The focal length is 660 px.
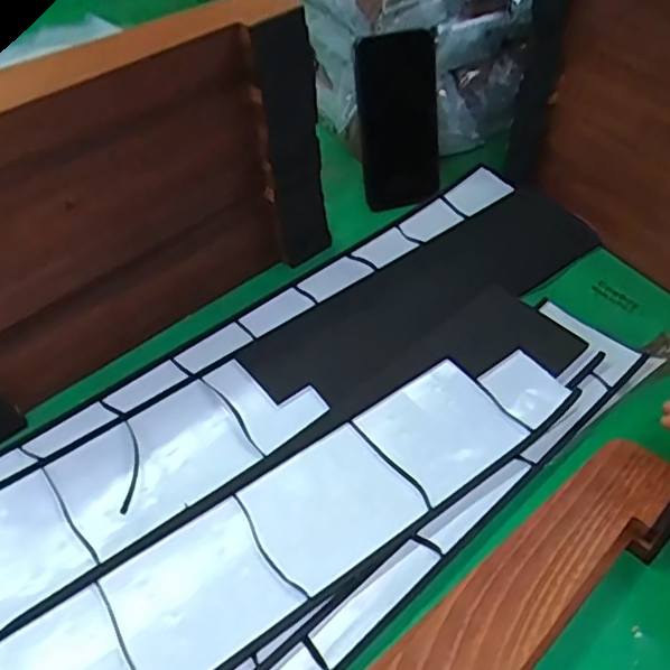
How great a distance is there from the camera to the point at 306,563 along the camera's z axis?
412 mm

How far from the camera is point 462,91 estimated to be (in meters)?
0.683

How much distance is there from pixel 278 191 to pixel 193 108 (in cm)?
10.9

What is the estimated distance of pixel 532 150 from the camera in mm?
650

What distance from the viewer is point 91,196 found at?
46.0cm

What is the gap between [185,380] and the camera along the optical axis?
0.522 metres

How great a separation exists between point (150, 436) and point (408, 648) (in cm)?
23.2

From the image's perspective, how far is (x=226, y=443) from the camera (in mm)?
480

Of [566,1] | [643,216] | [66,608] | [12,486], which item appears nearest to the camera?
[66,608]

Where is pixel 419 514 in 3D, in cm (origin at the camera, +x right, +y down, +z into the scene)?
(5.6, 11.9, 43.6)

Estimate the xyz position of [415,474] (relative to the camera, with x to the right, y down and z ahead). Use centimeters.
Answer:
(5.5, 9.6, 45.4)

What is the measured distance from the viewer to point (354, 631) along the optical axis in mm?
393

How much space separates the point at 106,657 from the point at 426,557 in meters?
0.198

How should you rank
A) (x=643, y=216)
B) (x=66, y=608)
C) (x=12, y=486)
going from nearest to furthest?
1. (x=66, y=608)
2. (x=12, y=486)
3. (x=643, y=216)

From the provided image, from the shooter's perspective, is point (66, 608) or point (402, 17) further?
point (402, 17)

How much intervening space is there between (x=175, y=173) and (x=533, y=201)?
35.9cm

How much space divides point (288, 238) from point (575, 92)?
0.941 feet

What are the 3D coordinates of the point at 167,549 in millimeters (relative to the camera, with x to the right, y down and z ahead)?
(-107, 137, 423)

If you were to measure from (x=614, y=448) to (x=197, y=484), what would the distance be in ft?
0.935

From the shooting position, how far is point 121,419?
49.9cm

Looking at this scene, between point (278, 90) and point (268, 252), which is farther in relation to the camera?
point (268, 252)

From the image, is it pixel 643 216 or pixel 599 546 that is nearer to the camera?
pixel 599 546

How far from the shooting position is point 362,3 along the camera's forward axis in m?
0.604
